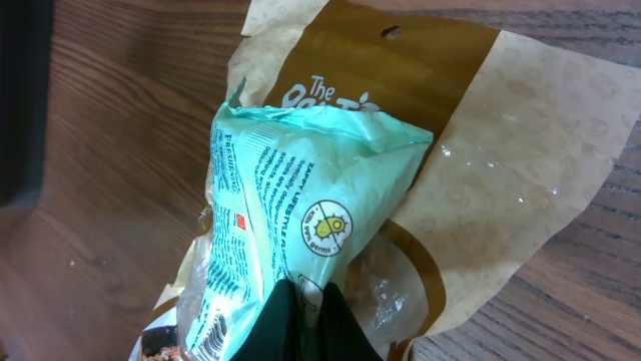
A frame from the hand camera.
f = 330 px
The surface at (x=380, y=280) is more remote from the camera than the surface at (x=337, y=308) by 36 mm.
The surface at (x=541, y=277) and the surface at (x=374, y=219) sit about 71 mm from each other.
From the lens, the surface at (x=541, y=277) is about 111 mm away.
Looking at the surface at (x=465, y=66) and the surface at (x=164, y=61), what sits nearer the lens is the surface at (x=465, y=66).
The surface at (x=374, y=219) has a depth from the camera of 87 mm.
